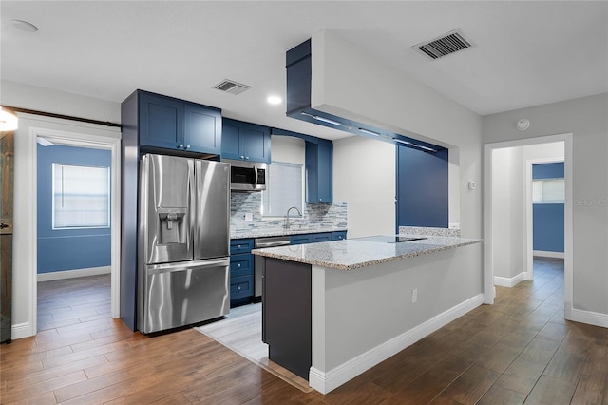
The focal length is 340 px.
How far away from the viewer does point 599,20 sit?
7.28 ft

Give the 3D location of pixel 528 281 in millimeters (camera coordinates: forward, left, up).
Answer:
(5652, -3785, -1336)

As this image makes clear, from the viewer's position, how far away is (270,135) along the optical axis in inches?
198

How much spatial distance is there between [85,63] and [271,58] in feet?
5.18

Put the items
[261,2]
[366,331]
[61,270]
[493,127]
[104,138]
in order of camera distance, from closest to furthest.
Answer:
[261,2] → [366,331] → [104,138] → [493,127] → [61,270]

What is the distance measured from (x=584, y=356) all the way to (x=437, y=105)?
8.68ft

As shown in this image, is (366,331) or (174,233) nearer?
(366,331)

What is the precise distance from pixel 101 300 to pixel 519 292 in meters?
5.98

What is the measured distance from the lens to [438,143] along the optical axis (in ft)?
12.3

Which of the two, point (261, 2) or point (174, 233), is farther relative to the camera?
point (174, 233)

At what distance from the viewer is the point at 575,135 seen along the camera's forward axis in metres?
3.79

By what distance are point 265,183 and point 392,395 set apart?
3259mm

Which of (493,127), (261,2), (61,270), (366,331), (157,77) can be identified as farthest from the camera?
(61,270)

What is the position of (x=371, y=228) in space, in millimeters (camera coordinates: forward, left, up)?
(5520, -1117, -430)

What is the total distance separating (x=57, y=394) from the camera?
7.51ft

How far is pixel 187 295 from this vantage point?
3584 millimetres

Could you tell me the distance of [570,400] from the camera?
86.3 inches

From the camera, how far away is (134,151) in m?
3.51

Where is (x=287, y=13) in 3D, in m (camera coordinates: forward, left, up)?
(2.10, 0.10, 1.18)

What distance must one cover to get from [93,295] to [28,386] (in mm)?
2765

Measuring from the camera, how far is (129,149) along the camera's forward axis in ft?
11.9

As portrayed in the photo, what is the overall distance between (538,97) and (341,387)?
3.71 metres
